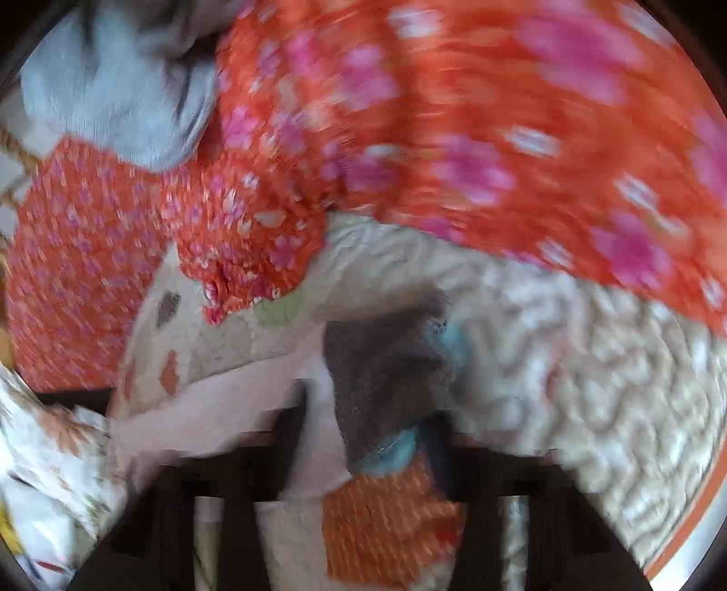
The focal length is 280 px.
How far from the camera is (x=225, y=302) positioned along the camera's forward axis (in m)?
0.26

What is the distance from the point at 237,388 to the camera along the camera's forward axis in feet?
0.69

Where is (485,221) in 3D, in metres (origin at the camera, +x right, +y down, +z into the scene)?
(0.063, -0.046, 0.124)

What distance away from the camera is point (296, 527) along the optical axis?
136 mm

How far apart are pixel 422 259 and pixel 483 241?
4.0 cm

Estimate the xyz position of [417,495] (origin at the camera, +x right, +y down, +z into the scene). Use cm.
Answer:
(2.8, 8.6, 11.0)

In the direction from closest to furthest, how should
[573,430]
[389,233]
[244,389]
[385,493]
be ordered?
[573,430], [385,493], [389,233], [244,389]

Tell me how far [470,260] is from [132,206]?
56.5cm

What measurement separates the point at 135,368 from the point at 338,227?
419 mm

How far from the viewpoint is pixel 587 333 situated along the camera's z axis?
0.10 meters

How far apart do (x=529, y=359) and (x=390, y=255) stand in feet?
0.34

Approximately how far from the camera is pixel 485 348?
122mm

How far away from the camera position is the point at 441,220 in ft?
0.46

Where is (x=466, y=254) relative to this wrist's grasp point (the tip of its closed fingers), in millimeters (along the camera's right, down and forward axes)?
(59, -69, 16)

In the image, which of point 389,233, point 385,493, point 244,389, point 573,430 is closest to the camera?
point 573,430

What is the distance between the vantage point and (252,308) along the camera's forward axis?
237mm

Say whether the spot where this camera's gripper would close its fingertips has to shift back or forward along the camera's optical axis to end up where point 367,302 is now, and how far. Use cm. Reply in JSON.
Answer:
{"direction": "forward", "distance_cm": 4.2}

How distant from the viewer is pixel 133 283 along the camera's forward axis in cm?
43.6

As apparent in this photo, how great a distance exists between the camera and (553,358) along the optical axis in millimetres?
103

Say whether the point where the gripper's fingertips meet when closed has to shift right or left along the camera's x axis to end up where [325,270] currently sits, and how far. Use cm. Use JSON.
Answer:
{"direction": "left", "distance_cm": 2.6}

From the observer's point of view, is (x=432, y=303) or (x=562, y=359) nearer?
(x=562, y=359)

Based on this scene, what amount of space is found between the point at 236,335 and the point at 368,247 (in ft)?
0.47

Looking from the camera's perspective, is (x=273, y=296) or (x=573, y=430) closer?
(x=573, y=430)

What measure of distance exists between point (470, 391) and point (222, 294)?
245 millimetres

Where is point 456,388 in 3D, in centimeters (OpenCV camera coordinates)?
(4.6, 3.5, 12.3)

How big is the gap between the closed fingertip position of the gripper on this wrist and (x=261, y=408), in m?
0.10

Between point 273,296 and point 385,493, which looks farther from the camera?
point 273,296
